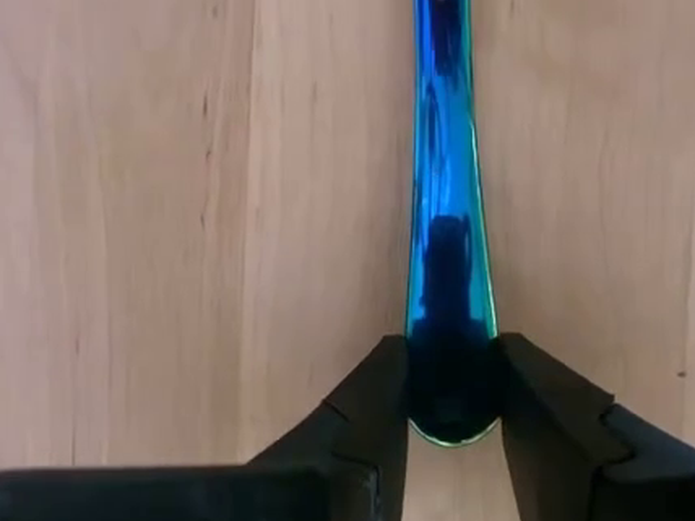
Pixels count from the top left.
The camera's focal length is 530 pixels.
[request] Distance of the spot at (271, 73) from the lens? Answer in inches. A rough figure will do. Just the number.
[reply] 5
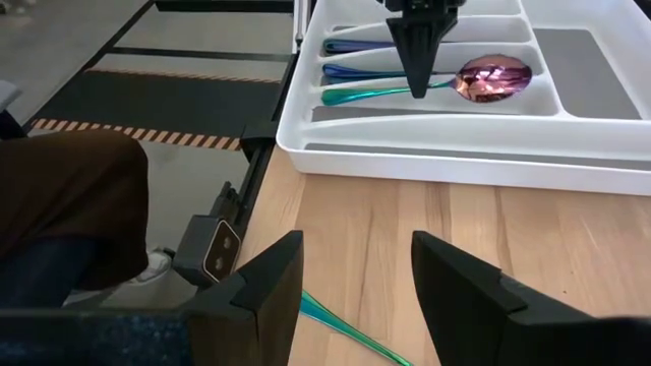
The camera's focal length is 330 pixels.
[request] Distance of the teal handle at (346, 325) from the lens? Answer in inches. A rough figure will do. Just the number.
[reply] 10
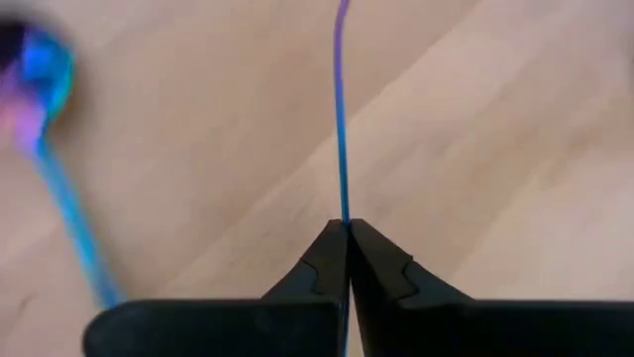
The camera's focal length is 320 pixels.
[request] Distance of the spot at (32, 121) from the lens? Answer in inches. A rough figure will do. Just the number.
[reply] 5
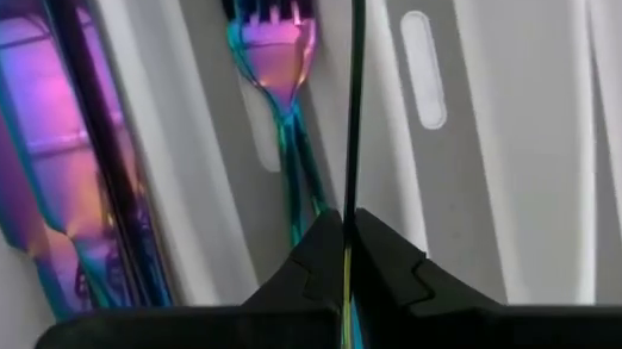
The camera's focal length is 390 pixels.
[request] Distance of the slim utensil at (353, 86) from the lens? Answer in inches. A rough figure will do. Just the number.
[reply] 5
